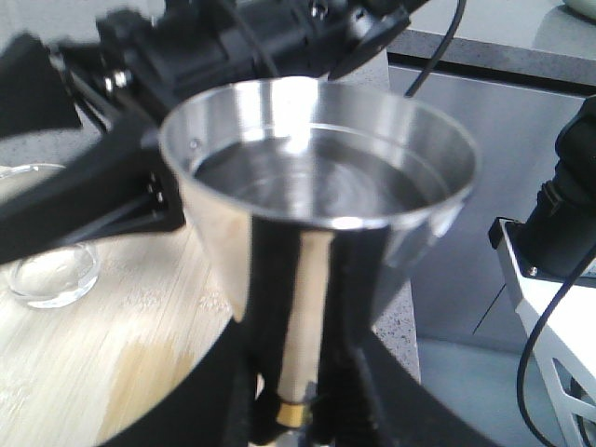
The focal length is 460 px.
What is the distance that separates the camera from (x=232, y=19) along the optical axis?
209 mm

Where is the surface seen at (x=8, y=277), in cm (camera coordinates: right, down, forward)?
(-16.0, 4.0, 25.6)

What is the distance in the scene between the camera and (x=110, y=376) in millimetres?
221

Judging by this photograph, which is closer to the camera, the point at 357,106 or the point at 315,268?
the point at 315,268

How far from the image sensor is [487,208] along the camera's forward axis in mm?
895

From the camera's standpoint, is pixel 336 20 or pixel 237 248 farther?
pixel 336 20

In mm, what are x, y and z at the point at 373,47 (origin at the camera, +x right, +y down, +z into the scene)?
(45, -93, 274)

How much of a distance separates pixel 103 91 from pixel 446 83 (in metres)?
0.624

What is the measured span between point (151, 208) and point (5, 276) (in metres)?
0.128

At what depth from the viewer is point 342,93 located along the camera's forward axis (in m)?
0.103

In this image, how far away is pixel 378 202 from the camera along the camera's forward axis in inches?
4.07

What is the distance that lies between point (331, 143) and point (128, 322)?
0.608 ft

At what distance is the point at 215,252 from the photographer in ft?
0.224

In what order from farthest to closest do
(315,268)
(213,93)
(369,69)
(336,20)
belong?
(369,69) > (336,20) > (213,93) > (315,268)

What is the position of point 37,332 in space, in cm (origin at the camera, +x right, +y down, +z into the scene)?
(-13.1, 6.4, 23.4)

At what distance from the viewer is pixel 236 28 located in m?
0.210

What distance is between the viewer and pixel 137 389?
0.218m

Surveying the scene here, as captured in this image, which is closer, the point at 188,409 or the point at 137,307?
the point at 188,409

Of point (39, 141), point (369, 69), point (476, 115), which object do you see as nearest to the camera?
point (39, 141)

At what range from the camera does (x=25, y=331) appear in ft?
0.766

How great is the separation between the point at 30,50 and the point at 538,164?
2.632ft

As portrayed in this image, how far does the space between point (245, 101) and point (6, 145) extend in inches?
13.73
